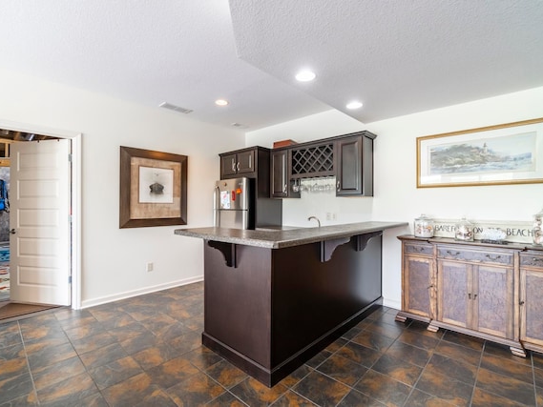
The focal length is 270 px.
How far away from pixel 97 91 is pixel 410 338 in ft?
14.7

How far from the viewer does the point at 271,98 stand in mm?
3538

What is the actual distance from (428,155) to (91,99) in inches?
165

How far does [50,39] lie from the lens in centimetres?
226

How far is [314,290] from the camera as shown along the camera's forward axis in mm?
2400

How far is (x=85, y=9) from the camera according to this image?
6.21 ft

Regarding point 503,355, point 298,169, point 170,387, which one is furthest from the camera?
point 298,169

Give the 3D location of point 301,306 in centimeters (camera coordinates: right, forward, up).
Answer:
(24, 224, -85)

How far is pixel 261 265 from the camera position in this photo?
1995 millimetres

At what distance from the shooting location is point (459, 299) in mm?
2742

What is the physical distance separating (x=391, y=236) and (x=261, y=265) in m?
2.22

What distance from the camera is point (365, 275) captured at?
10.7ft

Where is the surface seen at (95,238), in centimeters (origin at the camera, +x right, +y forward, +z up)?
(-226, 345, -45)

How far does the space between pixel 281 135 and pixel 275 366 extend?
3594 millimetres

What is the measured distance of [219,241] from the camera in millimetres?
2059

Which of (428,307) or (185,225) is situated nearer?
(428,307)

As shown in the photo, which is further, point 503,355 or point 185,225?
point 185,225

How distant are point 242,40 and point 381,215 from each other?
108 inches

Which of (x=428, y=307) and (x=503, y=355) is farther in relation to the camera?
(x=428, y=307)

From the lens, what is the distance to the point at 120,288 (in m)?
3.65

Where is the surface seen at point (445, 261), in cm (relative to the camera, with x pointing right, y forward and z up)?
(178, 282, -60)

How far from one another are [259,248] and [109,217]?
8.44 feet

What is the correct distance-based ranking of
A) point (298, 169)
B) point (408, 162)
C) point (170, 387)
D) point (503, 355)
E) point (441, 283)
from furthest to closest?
point (298, 169), point (408, 162), point (441, 283), point (503, 355), point (170, 387)
